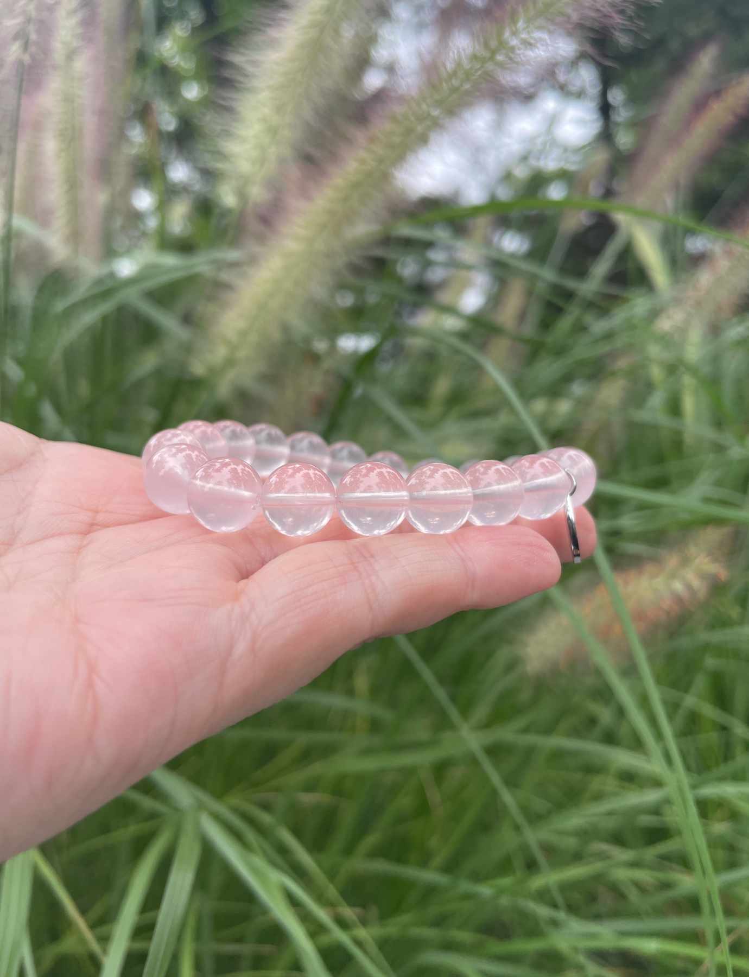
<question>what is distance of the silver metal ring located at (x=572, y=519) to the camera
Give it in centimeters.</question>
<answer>14.2 centimeters.</answer>
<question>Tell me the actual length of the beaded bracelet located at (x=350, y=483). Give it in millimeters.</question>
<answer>70 millimeters.</answer>
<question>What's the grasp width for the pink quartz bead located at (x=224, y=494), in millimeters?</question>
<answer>12 millimeters.</answer>
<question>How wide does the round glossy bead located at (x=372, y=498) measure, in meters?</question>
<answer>0.012 meters.</answer>
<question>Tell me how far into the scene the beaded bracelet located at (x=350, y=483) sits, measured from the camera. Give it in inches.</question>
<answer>5.4 inches.</answer>
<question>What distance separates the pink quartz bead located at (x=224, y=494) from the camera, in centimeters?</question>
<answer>13.6 centimeters.</answer>
